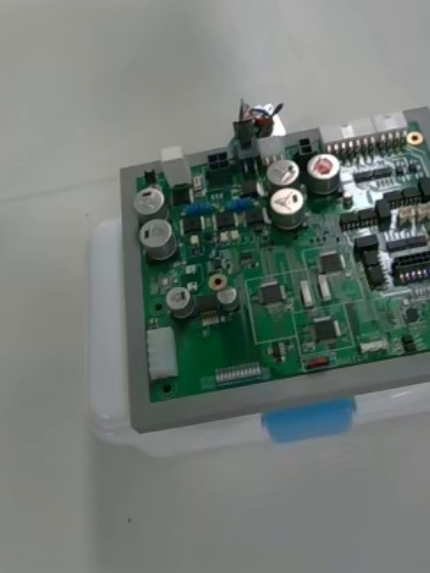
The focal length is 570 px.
When the surface at column 237, row 237 and the surface at column 59, row 192 are compared by camera distance, the farther is the surface at column 59, row 192.
As the crow flies, the surface at column 95, row 513 to the board located at column 318, row 253 is 0.242 m.
The surface at column 95, row 513 sits 0.399 m from the camera.
The camera sees the board located at column 318, row 253 at a depth of 0.298 m.
Looking through the camera, the surface at column 393, row 342 is about 0.269 m away.
Relative to the camera, the surface at column 166, row 68 sits at a depth of 0.609 m.
